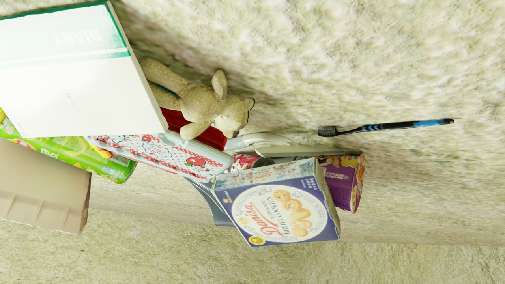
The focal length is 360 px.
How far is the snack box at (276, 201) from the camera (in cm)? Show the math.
Edge pixels: (227, 214), (331, 195)
True span ≈ 18.8 cm
Apparent span = √((331 - 227)² + (214 - 195)²) = 106 px
Distance from the camera = focal length × true span / apparent span = 360 × 18.8 / 106 = 63.8 cm
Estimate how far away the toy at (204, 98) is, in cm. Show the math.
Edge pixels: (148, 82), (255, 101)
True span ≈ 13.5 cm
Apparent span = √((255 - 148)² + (101 - 82)²) = 109 px
Distance from the camera = focal length × true span / apparent span = 360 × 13.5 / 109 = 44.6 cm
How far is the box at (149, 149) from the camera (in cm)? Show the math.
Edge pixels: (83, 136), (213, 178)
True span ≈ 18.8 cm
Apparent span = √((213 - 83)² + (178 - 136)²) = 137 px
Distance from the camera = focal length × true span / apparent span = 360 × 18.8 / 137 = 49.4 cm
